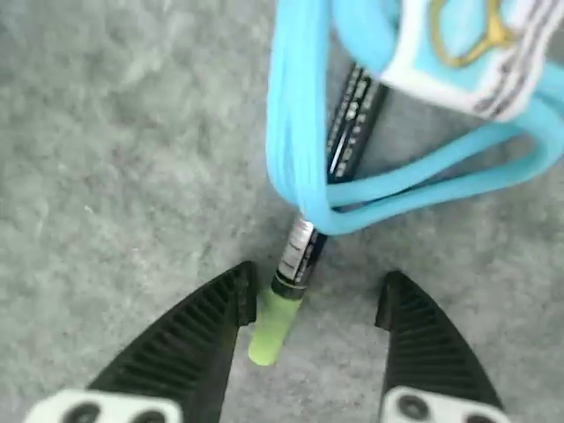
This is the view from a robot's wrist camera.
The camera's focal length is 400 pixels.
Out of the spot at pixel (265,90) and the spot at pixel (375,394), the one further from the camera is the spot at pixel (375,394).
The depth of the pen at (299,252) is 4.6in.
The spot at pixel (421,300) lies at roughly 4.3in from the camera.
The range from the camera to the spot at pixel (209,241) is 4.7in.
